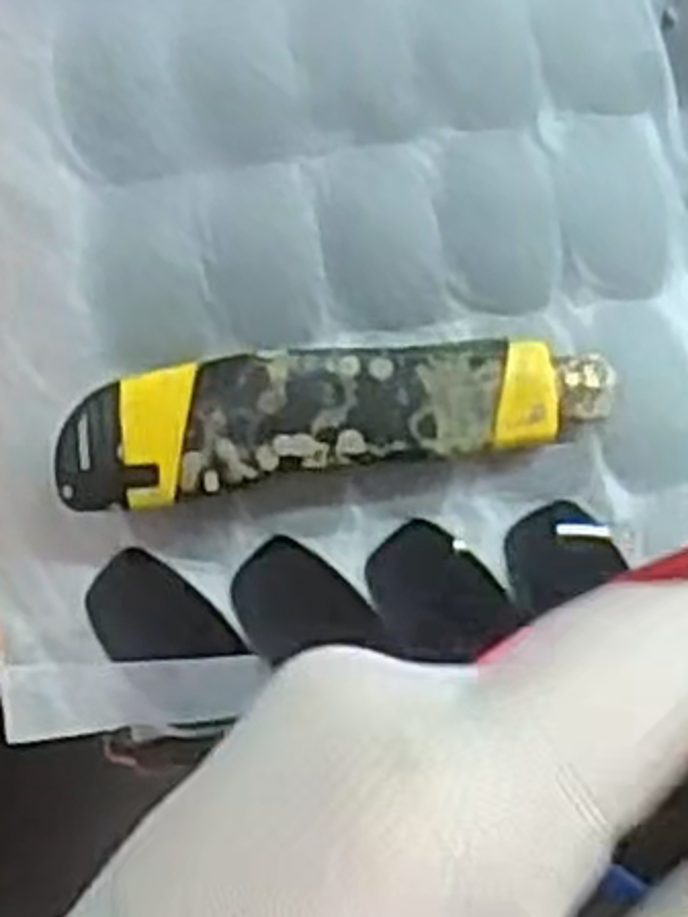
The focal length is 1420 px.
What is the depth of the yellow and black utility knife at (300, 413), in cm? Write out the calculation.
Opposite edges: (55, 455), (609, 367)
Real span across the view ≈ 16.0 cm
Span in the image = √((609 - 55)² + (455 - 367)²) = 561 px
Distance = focal length · real span / span in the image = 1420 · 16.0 / 561 = 40.5 cm
